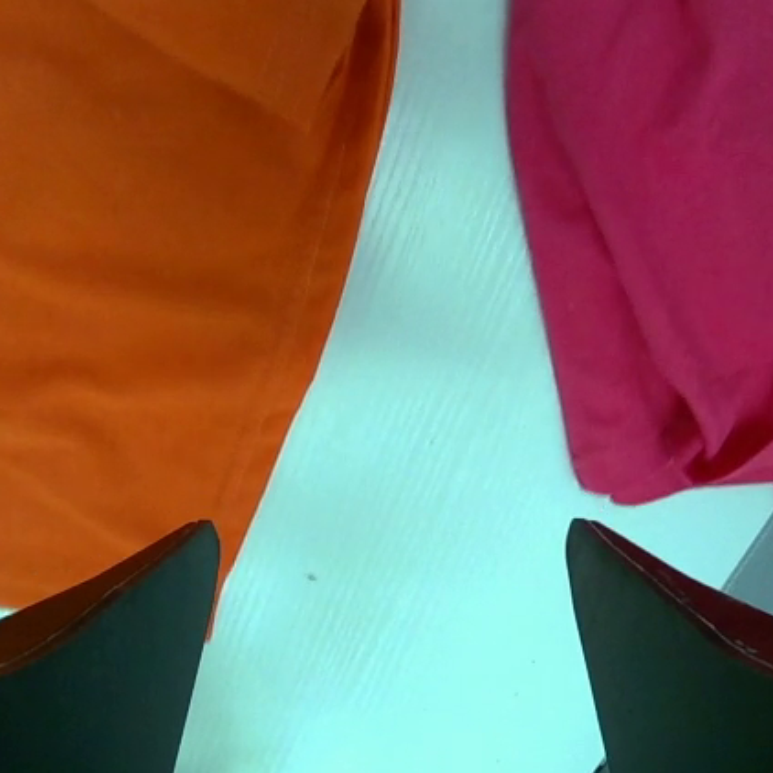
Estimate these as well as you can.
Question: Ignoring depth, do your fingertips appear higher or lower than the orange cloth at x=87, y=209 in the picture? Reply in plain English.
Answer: In the picture, the fingertips appear lower than the orange cloth at x=87, y=209.

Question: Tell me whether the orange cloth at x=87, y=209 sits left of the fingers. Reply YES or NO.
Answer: YES

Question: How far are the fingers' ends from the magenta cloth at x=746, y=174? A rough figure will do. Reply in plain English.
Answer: Estimated at 7 inches.

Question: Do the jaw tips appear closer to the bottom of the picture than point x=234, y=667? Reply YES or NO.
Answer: NO.

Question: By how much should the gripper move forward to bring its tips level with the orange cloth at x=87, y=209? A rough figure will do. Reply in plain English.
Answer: Roughly 5 inches.

